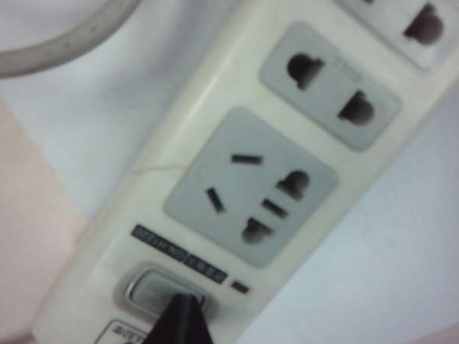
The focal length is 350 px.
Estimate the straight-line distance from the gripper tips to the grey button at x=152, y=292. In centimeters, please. Roughly 1.0 cm.
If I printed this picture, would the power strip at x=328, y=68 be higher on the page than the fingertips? Yes.
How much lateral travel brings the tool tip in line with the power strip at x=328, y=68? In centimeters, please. Should be 3.4 cm to the right.
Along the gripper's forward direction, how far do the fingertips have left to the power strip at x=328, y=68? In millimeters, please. Estimated 17 mm.
